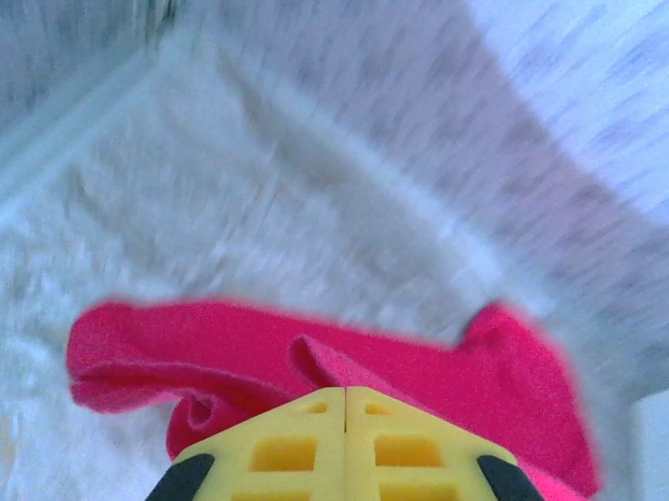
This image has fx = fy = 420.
What's the depth to the spot at pixel [133, 140] (millimeters)?
438 mm
Estimate the distance between the camera and the t-shirt @ [420, 360]. Give it in millimeters.
500 mm
Looking at this photo, what's the depth of the spot at pixel [77, 134] (millimeters)?
416 mm
At what distance from the camera does the spot at pixel [260, 369] appear (millimeters)?
400 mm
What's the range from the camera to the spot at pixel [54, 373] (millimeters)?
349 mm
Find the distance between the spot at pixel [642, 252] and the camera. Give it in millimeters.
526 mm
